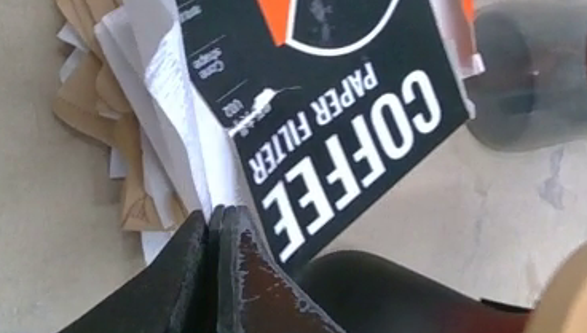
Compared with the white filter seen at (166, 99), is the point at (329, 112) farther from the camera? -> yes
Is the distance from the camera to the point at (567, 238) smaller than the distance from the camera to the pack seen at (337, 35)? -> no
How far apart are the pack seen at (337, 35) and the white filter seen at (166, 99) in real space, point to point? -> 87 mm
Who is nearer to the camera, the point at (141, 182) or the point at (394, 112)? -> the point at (141, 182)
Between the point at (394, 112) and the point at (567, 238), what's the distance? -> 244 mm
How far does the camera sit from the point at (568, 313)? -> 203 mm
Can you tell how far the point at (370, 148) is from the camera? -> 279 mm
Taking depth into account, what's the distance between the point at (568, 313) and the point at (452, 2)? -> 160 mm
